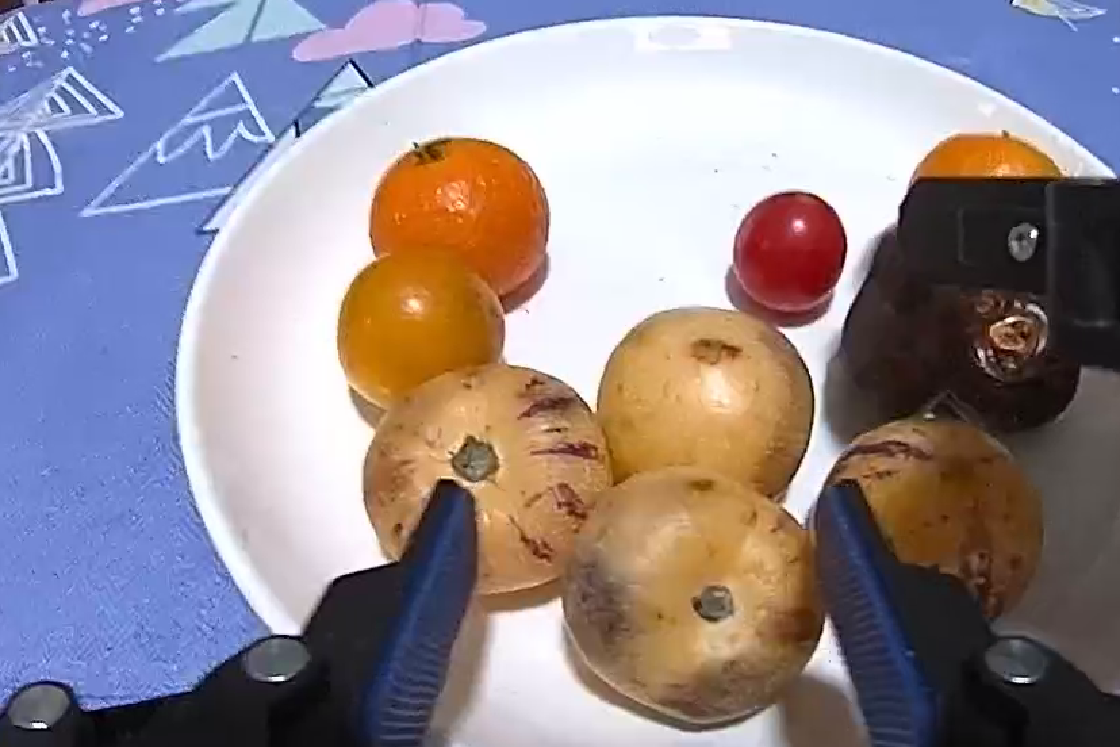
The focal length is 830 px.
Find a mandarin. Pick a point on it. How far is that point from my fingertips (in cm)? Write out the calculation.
Where the fingertips would meet: at (642, 514), depth ~ 13.1 cm
Mandarin: at (459, 209), depth ~ 19.3 cm
Forward = object depth - fingertip depth = 19.3 - 13.1 = 6.2 cm
Right of the fingertips ~ -4.4 cm
Down from the fingertips ~ -5.6 cm
Total distance = sqrt(forward**2 + right**2 + down**2) = sqrt(6.2**2 + (-4.4)**2 + (-5.6)**2) = 9.4 cm
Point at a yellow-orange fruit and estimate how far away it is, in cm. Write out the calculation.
Position in the image: (420, 326)
Opposite edges: (338, 361), (486, 284)
Size in the image = sqrt((486 - 338)**2 + (361 - 284)**2) = 167 px
Real size ~ 3.6 cm
Depth = focal length * real size / size in the image = 830 * 3.6 / 167 = 17.9 cm
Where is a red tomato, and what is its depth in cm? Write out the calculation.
Position in the image: (789, 249)
Opposite edges: (740, 226), (839, 276)
Size in the image = sqrt((839 - 740)**2 + (276 - 226)**2) = 111 px
Real size ~ 2.8 cm
Depth = focal length * real size / size in the image = 830 * 2.8 / 111 = 20.9 cm
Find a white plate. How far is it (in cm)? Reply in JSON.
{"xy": [658, 110], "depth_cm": 27.6}
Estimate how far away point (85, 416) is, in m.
0.194
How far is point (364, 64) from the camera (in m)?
0.330
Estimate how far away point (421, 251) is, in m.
0.179
